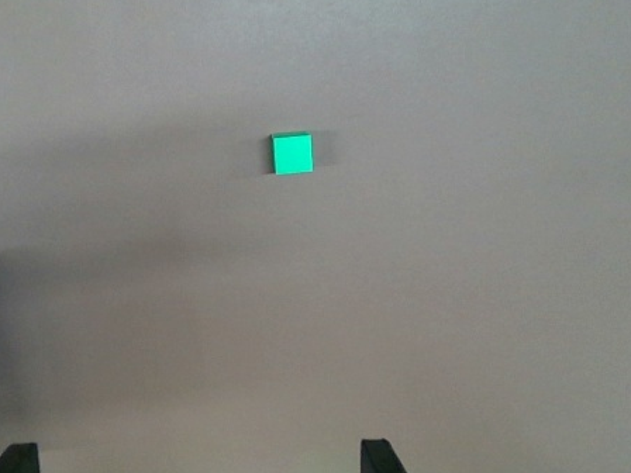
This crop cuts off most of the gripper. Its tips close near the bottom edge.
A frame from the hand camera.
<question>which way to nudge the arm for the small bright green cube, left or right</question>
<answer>right</answer>
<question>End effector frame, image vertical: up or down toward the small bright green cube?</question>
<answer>up</answer>
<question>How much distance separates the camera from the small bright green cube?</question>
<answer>51.5 centimeters</answer>
